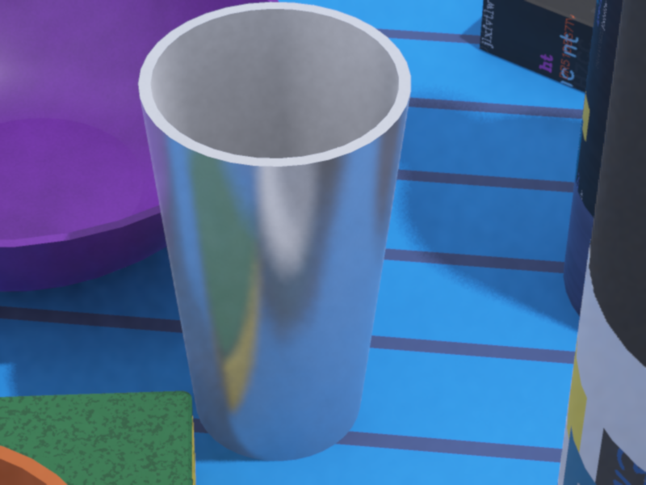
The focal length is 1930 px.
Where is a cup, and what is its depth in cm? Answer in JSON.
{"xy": [276, 222], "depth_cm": 46.9}
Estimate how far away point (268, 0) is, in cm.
61.2
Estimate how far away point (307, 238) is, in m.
0.475
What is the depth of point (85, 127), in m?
0.645
